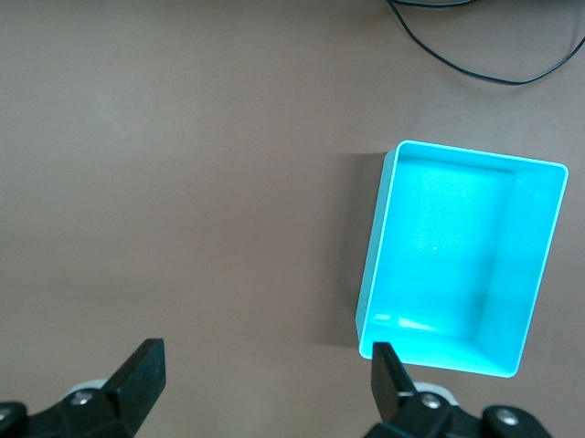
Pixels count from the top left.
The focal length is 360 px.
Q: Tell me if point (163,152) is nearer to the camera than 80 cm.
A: Yes.
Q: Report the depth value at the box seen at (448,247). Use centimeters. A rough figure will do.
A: 59
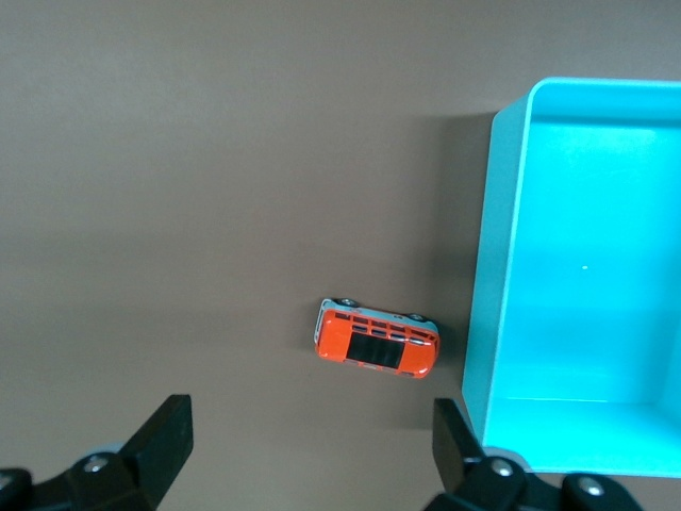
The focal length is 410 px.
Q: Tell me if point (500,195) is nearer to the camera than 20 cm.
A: No.
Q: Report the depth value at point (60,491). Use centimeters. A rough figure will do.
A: 10
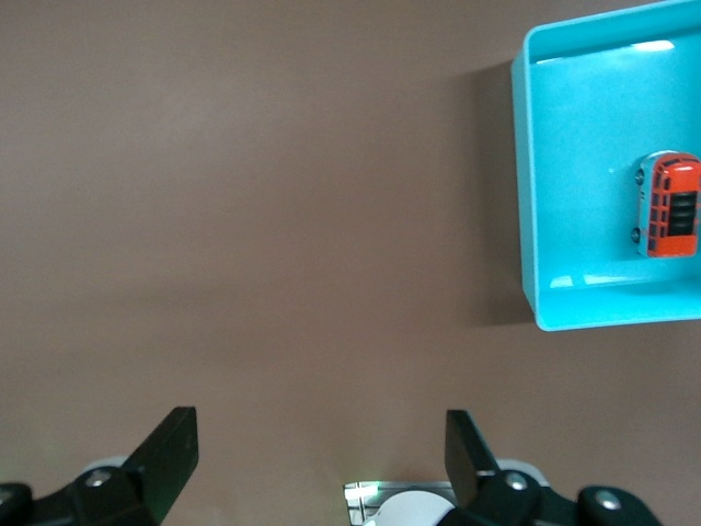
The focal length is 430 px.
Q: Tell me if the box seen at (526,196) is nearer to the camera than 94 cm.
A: Yes.
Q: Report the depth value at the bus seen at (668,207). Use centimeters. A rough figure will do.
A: 48
